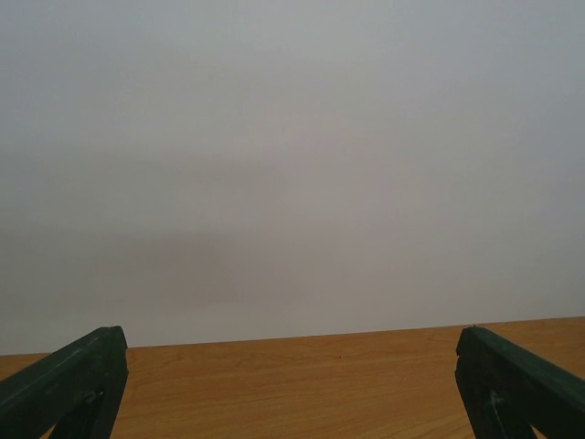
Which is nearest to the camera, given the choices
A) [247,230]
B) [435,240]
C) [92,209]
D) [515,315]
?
[92,209]

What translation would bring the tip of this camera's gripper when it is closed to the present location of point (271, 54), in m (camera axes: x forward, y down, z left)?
(0.229, -0.187, 0.017)

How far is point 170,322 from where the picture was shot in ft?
1.59

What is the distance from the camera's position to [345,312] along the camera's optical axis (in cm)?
54.8

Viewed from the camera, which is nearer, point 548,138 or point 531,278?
point 548,138

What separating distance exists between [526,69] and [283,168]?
28.2 centimetres

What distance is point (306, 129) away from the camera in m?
0.37

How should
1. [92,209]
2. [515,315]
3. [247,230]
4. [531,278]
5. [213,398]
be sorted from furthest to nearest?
[515,315], [531,278], [213,398], [247,230], [92,209]

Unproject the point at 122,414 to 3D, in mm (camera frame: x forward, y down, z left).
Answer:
(422, 231, 199)

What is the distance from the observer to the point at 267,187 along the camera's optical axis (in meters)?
0.40

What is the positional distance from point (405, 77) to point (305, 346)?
396 millimetres

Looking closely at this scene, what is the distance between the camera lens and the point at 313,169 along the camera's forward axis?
39.9cm

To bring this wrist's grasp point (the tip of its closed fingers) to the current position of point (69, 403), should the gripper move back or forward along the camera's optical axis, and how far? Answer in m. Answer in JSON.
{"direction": "back", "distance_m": 0.023}

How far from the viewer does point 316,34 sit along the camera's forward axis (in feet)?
1.06

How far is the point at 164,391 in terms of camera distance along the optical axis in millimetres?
453

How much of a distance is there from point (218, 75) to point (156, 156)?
0.10m

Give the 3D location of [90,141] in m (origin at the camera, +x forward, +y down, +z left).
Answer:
(0.335, -0.076, 0.188)

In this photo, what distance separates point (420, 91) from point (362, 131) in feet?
0.23

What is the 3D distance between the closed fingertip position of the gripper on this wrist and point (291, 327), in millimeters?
464

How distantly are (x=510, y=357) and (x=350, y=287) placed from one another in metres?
0.45

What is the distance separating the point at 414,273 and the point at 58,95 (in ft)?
1.59

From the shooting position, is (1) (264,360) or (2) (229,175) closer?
(2) (229,175)

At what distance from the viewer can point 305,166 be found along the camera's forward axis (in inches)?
15.55

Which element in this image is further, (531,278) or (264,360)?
(531,278)

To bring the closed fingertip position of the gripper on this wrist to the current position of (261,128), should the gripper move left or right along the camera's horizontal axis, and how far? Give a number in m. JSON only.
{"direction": "left", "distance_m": 0.028}

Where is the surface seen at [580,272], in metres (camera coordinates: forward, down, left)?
(0.615, 0.088, -0.508)

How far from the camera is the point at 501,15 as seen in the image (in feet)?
1.14
